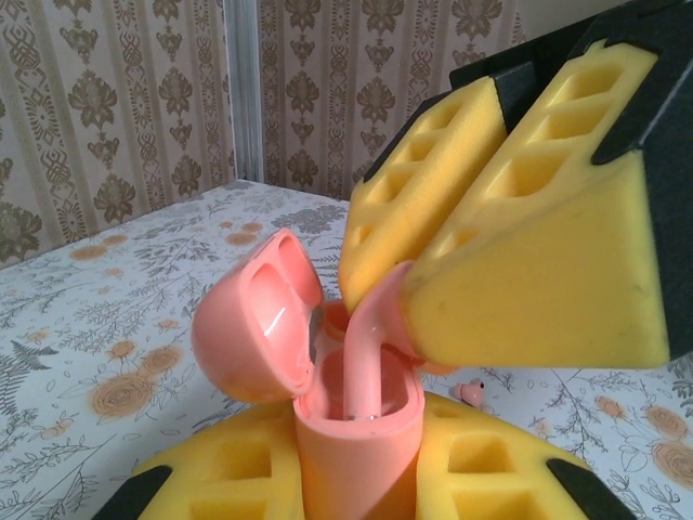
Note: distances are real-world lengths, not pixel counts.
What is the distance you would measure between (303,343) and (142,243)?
53.5 cm

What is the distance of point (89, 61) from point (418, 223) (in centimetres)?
62.0

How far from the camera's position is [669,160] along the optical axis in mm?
57

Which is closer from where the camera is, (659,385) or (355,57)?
(659,385)

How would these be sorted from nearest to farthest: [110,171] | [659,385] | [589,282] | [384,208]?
1. [589,282]
2. [384,208]
3. [659,385]
4. [110,171]

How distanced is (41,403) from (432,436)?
13.45 inches

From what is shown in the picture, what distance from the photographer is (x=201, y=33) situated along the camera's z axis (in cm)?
68.3

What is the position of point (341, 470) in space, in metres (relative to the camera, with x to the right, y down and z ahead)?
(-0.001, 0.030, 0.061)

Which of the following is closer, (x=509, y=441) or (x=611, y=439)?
(x=509, y=441)

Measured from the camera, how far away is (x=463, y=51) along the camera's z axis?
60.3 cm

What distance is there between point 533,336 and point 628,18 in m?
0.07

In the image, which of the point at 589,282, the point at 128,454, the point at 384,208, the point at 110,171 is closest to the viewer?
the point at 589,282

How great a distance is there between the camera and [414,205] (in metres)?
0.09

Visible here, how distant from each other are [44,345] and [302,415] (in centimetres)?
39.3

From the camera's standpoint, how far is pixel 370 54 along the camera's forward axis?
666 mm

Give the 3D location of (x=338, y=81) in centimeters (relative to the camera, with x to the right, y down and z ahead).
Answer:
(-2.0, -30.2, 70.9)

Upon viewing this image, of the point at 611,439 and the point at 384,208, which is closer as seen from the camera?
the point at 384,208

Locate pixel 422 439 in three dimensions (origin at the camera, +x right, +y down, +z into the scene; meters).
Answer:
(0.012, 0.029, 0.067)

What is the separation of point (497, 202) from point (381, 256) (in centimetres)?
2.6

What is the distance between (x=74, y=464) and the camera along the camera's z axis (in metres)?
0.26

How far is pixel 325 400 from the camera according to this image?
0.227 feet

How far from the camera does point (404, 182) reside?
0.10 meters

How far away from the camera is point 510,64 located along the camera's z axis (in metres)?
0.11
